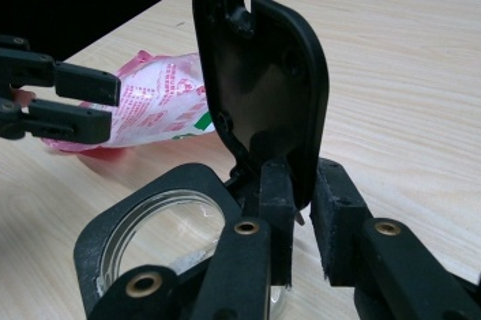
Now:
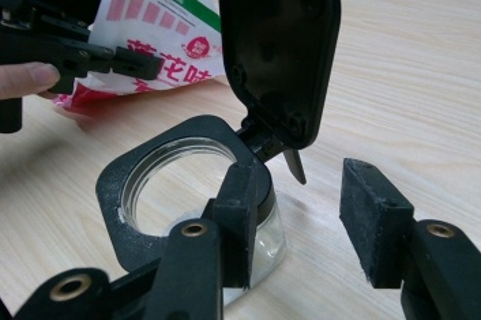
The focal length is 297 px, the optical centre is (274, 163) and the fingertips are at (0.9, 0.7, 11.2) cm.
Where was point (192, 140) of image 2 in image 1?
[178, 193]
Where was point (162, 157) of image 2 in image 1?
[147, 210]
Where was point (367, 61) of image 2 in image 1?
[364, 80]
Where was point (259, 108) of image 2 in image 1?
[248, 156]
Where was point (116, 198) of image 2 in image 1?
[94, 266]
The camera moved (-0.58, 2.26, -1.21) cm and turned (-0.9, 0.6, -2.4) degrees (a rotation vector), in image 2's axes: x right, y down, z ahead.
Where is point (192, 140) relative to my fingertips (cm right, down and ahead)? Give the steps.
In image 1: (178, 193)
Lens distortion: small
Without the rotation = (178, 193) rotated by (0.9, -0.6, 2.4) degrees = (174, 184)
Parallax in y = 184 − 140 = 44 px
Pixels from centre = 184 − 163 = 21 px
Depth = (focal length × move down − pixels from centre × move ahead) ÷ parallax = (297 × 2.26 − 21 × (-1.21)) ÷ 44 = (671.22 − (-25.41)) ÷ 44 = 696.63 ÷ 44 = 15.8 cm
Right of the camera = (x − centre x) × depth ÷ focal length = (192 − 274) × 15.8 ÷ 297 = -4.4 cm
Down from the camera = (y − centre y) × depth ÷ focal length = (140 − 163) × 15.8 ÷ 297 = -1.2 cm
Offset = (right, down, depth) − fingertips = (-4.4, -1.2, 15.8) − (0.9, 0.7, 11.2) = (-5.3, -1.9, 4.6) cm
Between the fingers? no
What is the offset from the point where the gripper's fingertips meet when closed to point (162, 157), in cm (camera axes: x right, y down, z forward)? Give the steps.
In image 1: (147, 210)
Lens distortion: small
Without the rotation = (147, 210) rotated by (0.9, -0.6, 2.4) degrees = (142, 200)
Parallax in y = 200 − 157 = 43 px
Pixels from centre = 200 − 163 = 37 px
Depth = (focal length × move down − pixels from centre × move ahead) ÷ parallax = (297 × 2.26 − 37 × (-1.21)) ÷ 43 = (671.22 − (-44.77)) ÷ 43 = 715.99 ÷ 43 = 16.7 cm
Right of the camera = (x − centre x) × depth ÷ focal length = (162 − 274) × 16.7 ÷ 297 = -6.3 cm
Down from the camera = (y − centre y) × depth ÷ focal length = (157 − 163) × 16.7 ÷ 297 = -0.3 cm
Offset = (right, down, depth) − fingertips = (-6.3, -0.3, 16.7) − (0.9, 0.7, 11.2) = (-7.2, -1.0, 5.5) cm
Between the fingers? no
